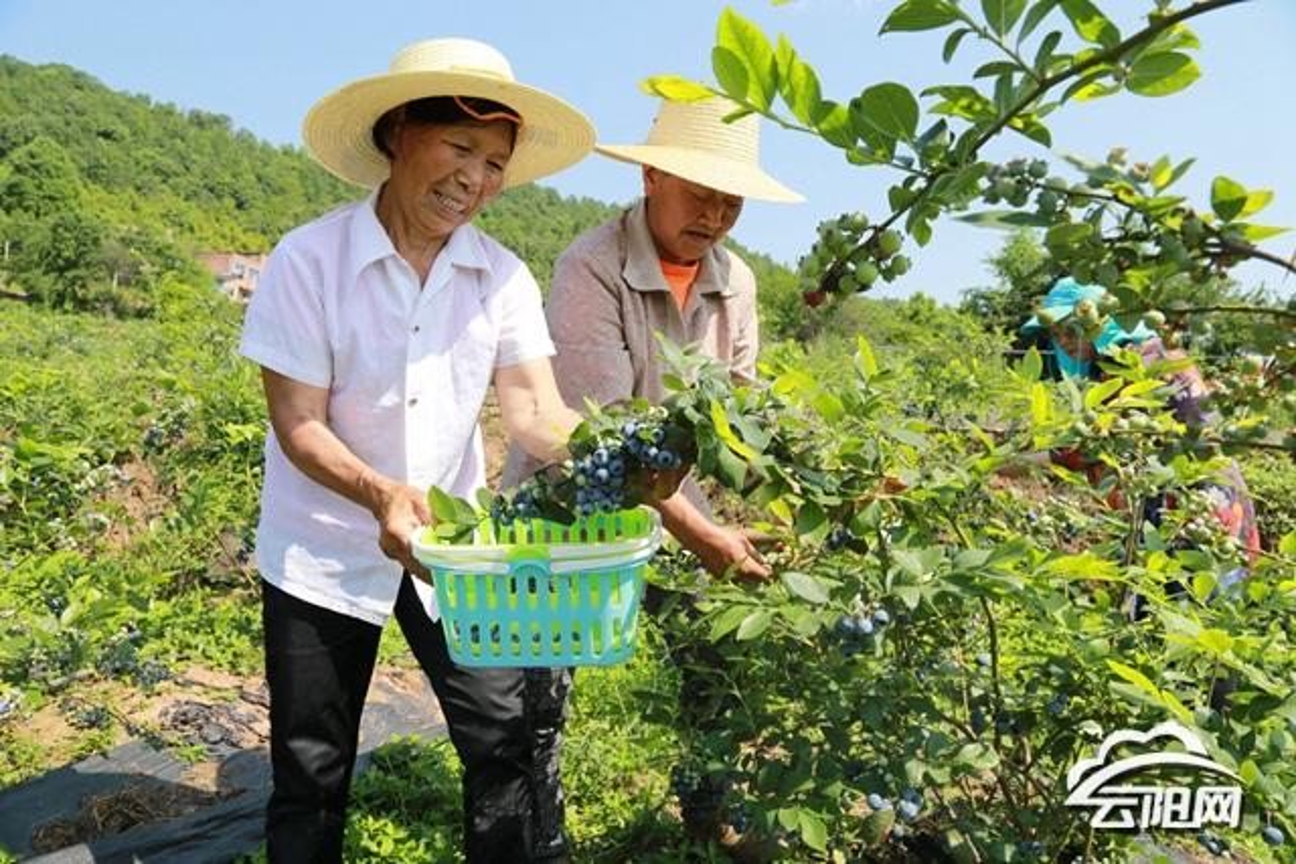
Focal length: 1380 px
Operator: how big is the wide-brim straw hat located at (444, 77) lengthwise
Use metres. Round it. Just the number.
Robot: 0.4
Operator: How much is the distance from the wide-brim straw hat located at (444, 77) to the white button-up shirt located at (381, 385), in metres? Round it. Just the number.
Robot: 0.5
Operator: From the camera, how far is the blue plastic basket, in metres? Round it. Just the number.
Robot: 1.9
